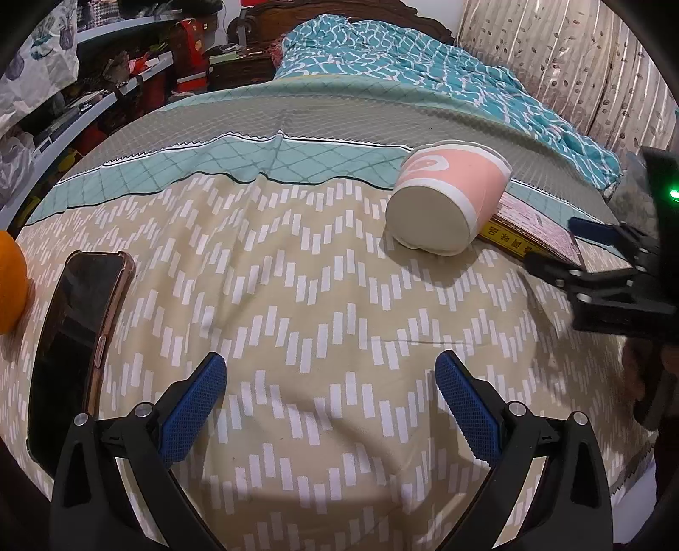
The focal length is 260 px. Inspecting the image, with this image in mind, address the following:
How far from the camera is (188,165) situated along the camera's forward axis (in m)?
0.20

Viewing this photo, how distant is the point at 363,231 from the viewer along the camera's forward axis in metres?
0.17

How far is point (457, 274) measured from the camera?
0.513 feet

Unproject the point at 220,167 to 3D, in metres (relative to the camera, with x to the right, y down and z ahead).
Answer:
(-0.094, -0.098, 0.187)

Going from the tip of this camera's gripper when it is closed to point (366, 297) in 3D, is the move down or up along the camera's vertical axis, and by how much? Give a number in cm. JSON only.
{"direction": "up", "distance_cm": 2.8}

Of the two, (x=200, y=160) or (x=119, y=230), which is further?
(x=200, y=160)

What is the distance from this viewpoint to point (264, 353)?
0.12 m

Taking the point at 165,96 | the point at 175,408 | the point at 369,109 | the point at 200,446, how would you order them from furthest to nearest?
1. the point at 165,96
2. the point at 369,109
3. the point at 200,446
4. the point at 175,408

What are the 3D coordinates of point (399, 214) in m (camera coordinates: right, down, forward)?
(0.039, -0.041, 0.145)

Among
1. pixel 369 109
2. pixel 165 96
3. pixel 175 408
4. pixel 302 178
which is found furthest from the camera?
pixel 165 96

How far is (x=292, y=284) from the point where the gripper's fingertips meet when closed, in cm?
4.2

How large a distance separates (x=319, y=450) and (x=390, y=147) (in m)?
0.27

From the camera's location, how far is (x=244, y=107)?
311 millimetres

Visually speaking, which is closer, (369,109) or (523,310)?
(523,310)

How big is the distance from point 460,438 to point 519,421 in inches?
2.22

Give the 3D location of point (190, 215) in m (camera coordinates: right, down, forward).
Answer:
(-0.095, -0.046, 0.152)

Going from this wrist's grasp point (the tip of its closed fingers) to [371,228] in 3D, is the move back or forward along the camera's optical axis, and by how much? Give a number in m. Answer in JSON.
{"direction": "forward", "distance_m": 0.039}

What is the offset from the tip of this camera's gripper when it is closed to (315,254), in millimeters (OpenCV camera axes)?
(-10, -52, 21)

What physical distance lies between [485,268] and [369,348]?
0.11 metres

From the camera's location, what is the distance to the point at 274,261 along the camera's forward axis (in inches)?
5.75

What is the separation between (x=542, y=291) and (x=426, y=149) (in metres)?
0.14

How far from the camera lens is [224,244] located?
0.481 ft

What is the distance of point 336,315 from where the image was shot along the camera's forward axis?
133 millimetres

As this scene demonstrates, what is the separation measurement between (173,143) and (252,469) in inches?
12.90

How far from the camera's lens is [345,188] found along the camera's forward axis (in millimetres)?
186

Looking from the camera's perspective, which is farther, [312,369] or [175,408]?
[312,369]
